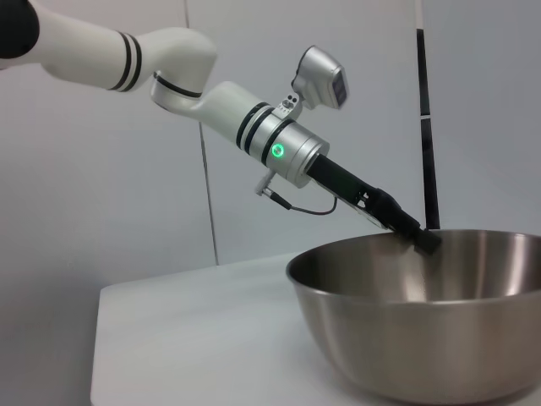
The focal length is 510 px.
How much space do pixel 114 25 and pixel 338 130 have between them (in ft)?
1.287

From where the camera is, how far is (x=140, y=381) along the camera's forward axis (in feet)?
1.432

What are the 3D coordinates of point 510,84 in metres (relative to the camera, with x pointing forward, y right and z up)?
(0.739, 0.335, 0.172)

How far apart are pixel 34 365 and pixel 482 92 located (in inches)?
31.29

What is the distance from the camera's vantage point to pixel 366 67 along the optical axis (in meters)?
0.889

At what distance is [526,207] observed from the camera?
2.481 feet

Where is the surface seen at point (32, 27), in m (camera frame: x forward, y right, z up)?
(0.403, -0.190, 0.138)

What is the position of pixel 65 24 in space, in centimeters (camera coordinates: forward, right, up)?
(43.3, -17.6, 15.0)

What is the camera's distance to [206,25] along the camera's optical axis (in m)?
0.796

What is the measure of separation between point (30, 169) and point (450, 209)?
0.689 m

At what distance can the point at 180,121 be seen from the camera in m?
0.801

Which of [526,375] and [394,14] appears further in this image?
[394,14]

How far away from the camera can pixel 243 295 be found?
2.164ft

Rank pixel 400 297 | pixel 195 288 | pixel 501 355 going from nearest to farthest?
pixel 501 355
pixel 400 297
pixel 195 288

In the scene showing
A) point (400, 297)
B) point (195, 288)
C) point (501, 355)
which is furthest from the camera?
point (195, 288)

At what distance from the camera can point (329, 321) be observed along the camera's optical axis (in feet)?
1.179

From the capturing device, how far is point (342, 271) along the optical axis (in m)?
0.498

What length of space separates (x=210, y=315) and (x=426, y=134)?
0.550 meters

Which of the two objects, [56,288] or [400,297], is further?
[56,288]

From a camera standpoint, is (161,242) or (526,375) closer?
(526,375)

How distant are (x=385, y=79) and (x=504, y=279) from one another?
20.86 inches

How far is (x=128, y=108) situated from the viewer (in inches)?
30.50

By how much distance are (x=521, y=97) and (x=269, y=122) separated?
411 mm
